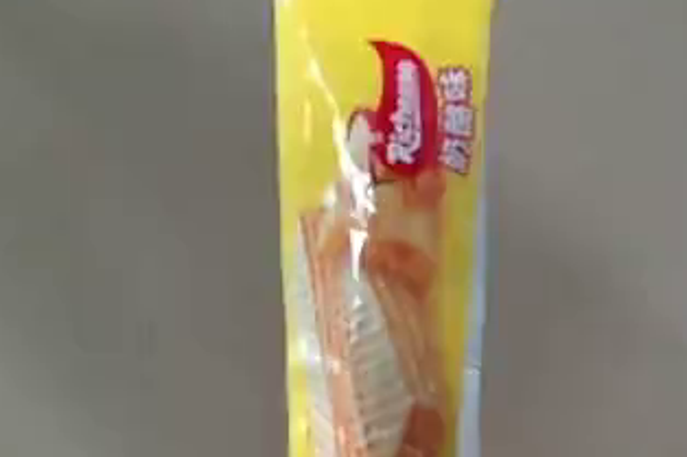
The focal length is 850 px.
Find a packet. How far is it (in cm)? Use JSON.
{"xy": [381, 7], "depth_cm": 9.7}
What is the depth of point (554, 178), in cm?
50.3
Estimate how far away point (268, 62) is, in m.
0.56
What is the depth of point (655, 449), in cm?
49.0
